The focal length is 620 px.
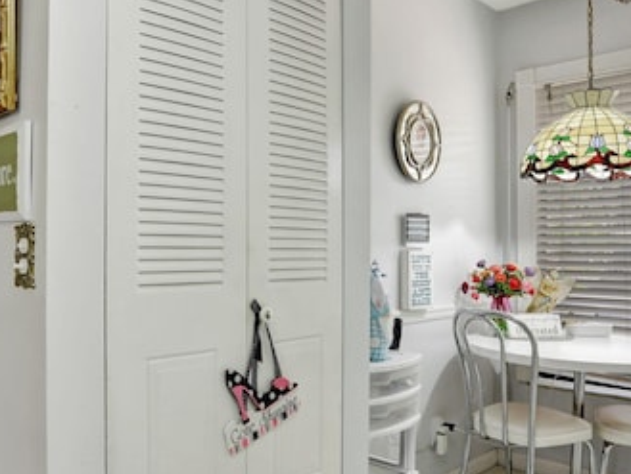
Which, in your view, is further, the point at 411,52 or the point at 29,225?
the point at 411,52

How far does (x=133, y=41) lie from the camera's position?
1.34 meters

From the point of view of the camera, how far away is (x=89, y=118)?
1.25 metres

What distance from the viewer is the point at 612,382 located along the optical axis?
11.7ft

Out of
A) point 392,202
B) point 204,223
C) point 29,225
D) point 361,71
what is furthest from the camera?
point 392,202

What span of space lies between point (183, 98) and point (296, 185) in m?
0.47

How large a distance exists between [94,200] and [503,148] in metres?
3.19

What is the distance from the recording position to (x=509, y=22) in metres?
4.00

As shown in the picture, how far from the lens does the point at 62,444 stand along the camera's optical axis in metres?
1.18

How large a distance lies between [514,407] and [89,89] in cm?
266

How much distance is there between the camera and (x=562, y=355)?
2883 millimetres

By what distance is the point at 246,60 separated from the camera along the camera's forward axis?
1.63m

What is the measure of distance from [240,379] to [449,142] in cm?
236

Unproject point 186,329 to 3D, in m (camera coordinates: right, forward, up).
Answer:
(-0.31, 1.46, -0.22)

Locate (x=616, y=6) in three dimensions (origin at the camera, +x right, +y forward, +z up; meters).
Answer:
(1.58, 3.64, 1.23)

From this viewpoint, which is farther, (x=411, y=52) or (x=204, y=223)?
(x=411, y=52)

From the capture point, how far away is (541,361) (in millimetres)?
2862

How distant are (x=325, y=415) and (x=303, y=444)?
4.8 inches

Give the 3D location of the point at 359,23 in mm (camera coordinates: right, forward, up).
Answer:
(132, 2066, 691)

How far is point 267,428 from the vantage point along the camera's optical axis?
5.49ft

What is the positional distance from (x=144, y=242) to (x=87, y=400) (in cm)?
37

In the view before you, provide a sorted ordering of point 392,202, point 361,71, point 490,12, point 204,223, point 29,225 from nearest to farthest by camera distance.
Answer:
point 29,225 < point 204,223 < point 361,71 < point 392,202 < point 490,12

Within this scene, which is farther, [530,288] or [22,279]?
[530,288]
